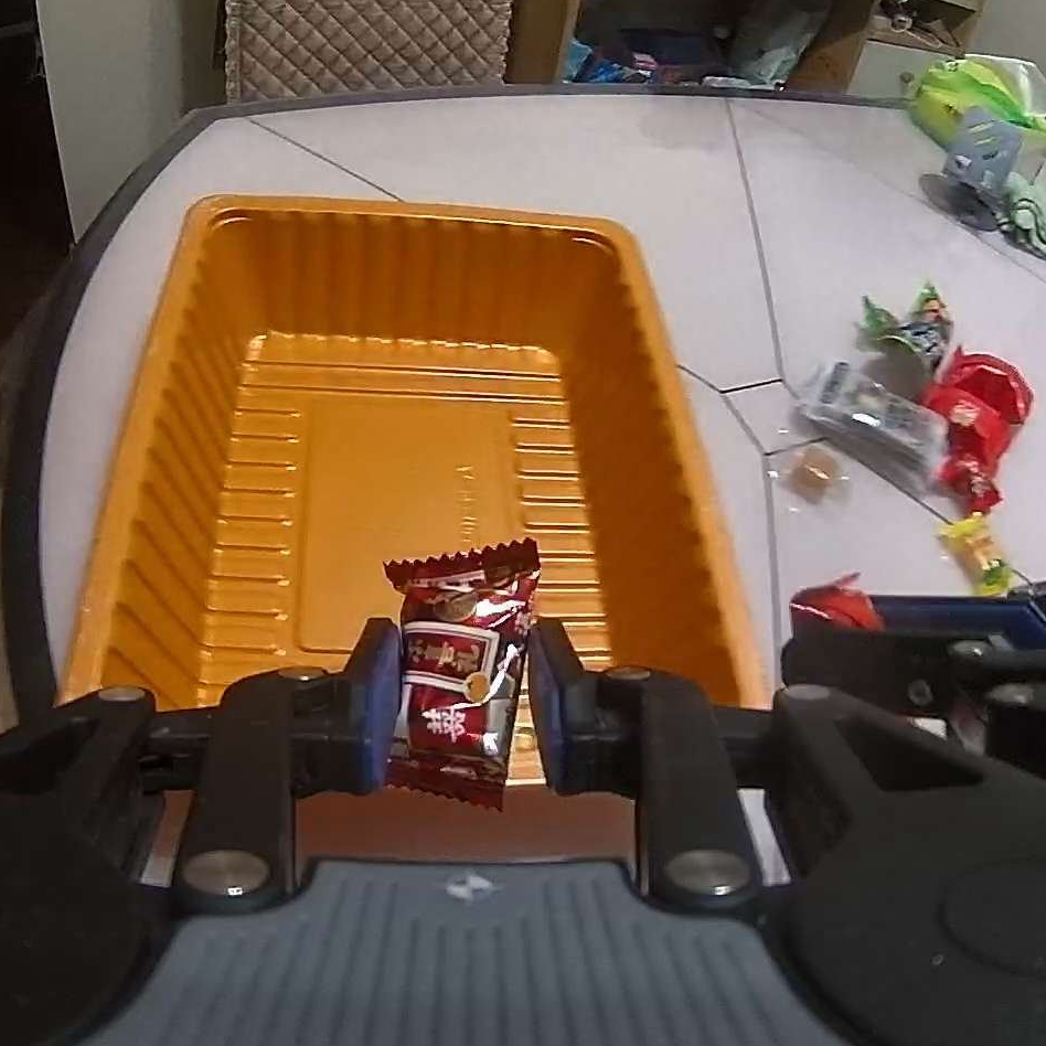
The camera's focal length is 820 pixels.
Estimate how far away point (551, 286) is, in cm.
40.7
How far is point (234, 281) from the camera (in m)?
0.380
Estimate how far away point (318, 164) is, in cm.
53.0
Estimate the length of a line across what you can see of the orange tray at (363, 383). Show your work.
True size: about 21.6 cm
Edges: (116, 452), (701, 449)
Size in the image = sqrt((701 - 116)^2 + (452 - 449)^2) = 585 px
